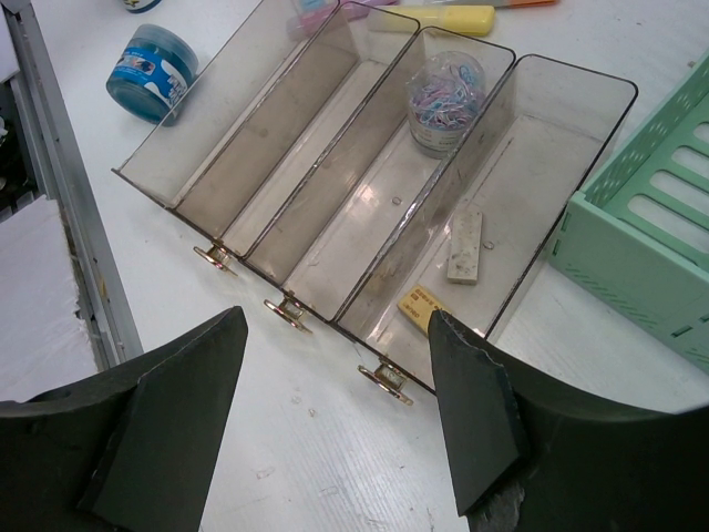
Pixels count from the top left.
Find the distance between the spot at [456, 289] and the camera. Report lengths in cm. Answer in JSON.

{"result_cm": 30.7}

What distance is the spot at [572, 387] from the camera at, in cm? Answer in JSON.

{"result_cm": 8.5}

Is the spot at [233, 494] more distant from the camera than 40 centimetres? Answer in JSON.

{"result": false}

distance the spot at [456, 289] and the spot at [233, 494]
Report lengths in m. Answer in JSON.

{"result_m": 0.212}

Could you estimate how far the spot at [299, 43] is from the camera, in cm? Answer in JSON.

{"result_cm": 44.2}

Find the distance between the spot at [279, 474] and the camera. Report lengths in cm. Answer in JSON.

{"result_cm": 29.7}

